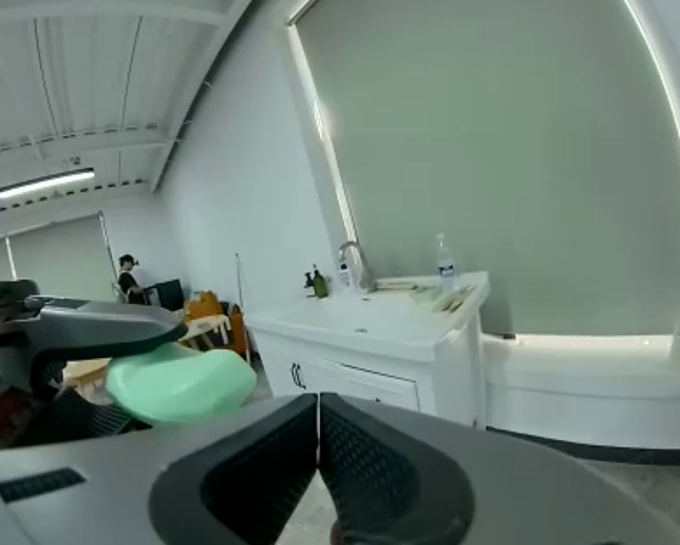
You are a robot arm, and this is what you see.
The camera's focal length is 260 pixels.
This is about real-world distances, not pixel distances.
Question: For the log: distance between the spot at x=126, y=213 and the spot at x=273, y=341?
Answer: ~443.4 cm

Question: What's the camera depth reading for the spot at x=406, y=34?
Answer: It's 98.2 cm away.

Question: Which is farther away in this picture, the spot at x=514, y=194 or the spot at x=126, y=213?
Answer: The farther one is the spot at x=126, y=213.

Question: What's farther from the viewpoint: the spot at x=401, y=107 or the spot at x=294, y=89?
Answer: Farther: the spot at x=294, y=89

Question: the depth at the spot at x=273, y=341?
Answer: Around 115.9 cm.

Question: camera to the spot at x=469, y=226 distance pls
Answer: Approximately 111.5 cm.

